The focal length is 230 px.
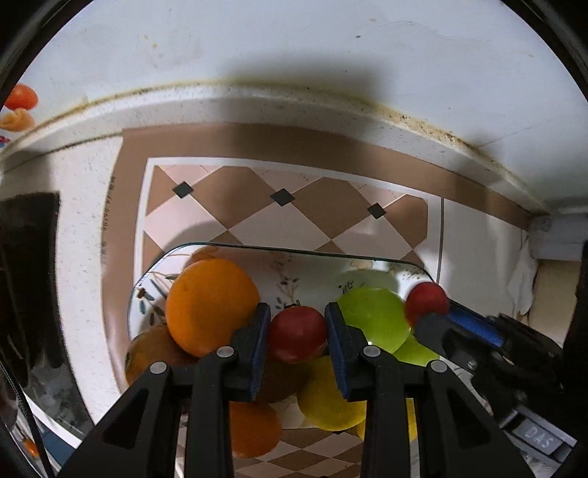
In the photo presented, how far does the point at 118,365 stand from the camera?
0.509 ft

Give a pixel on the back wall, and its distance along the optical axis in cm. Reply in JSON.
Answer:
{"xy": [294, 55], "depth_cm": 9.7}

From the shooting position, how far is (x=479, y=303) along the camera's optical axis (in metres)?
0.213

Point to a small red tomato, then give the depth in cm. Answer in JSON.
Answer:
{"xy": [297, 334], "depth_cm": 10.6}

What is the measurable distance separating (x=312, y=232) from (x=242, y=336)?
10.9 cm

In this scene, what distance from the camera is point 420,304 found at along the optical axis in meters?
0.105

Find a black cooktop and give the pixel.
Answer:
(28,257)

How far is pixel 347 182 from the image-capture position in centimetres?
18.3

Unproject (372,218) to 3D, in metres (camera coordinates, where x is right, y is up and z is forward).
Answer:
(0.069, 0.027, 0.187)

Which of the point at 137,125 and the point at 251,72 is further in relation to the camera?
the point at 137,125

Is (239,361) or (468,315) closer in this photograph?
(239,361)

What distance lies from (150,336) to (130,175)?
141mm

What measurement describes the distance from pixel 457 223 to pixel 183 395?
27.9 centimetres

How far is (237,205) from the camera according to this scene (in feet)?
0.563

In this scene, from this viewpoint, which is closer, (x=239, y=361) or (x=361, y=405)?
(x=239, y=361)

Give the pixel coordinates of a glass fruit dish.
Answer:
(279, 251)

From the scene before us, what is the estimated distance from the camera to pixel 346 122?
0.506 feet

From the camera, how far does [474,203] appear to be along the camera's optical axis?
0.207 m

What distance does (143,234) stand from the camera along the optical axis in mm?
160

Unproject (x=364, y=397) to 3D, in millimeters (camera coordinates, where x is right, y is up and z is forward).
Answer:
(26, -54, 65)

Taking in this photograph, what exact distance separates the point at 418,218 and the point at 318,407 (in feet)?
0.614

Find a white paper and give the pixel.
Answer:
[522, 279]
